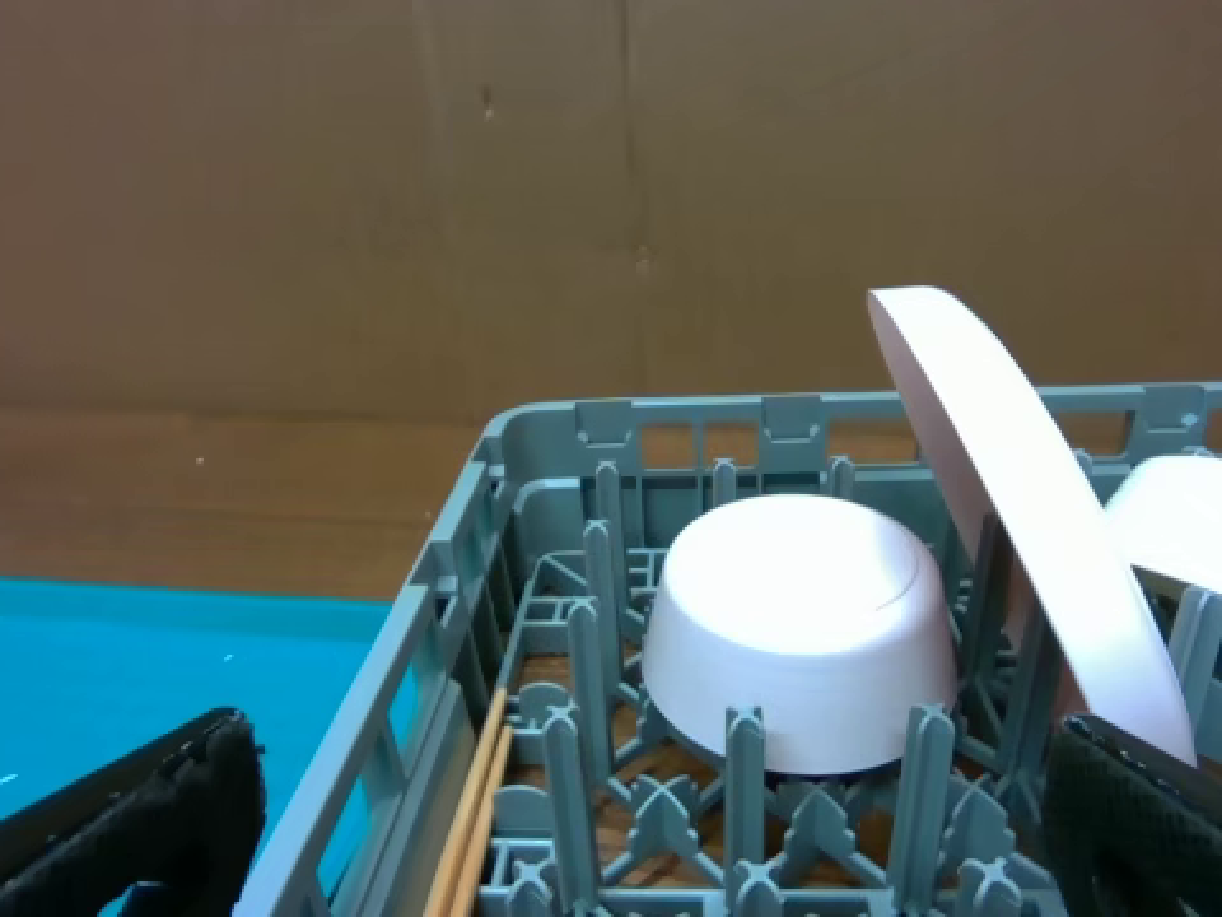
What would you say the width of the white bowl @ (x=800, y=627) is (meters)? 0.103 meters.
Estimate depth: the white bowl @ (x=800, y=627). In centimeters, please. 26.1 centimeters.
